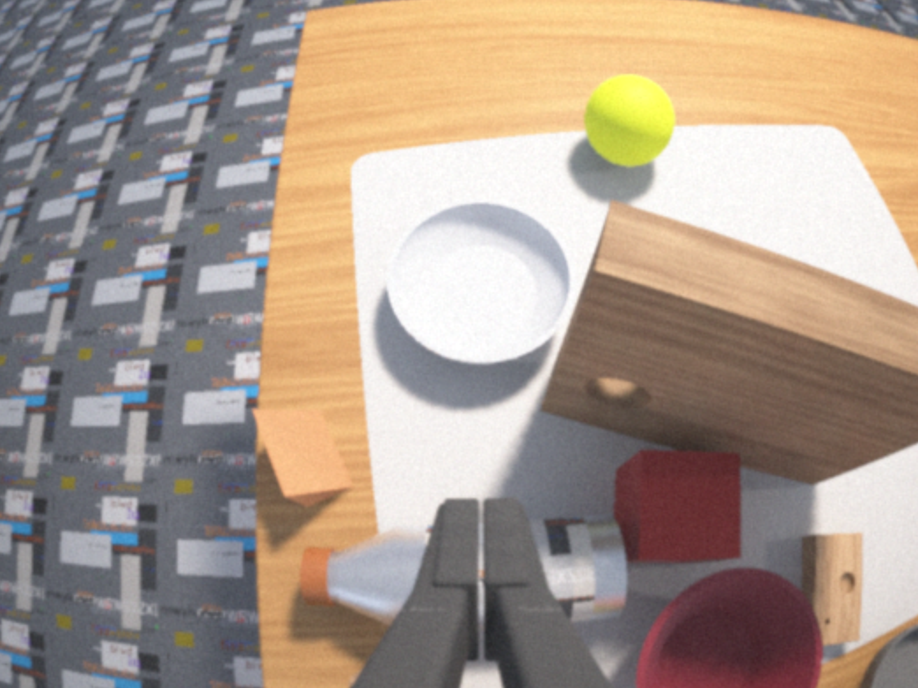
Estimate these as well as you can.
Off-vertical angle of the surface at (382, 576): 66 deg
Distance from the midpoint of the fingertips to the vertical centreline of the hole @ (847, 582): 22.3 centimeters
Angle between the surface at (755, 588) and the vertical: 26 deg
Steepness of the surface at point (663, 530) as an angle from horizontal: 0 deg
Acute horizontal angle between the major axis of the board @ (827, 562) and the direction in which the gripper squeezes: 83 deg
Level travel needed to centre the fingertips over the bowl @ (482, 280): 15.8 centimeters
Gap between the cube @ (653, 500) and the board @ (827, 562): 7.0 centimeters
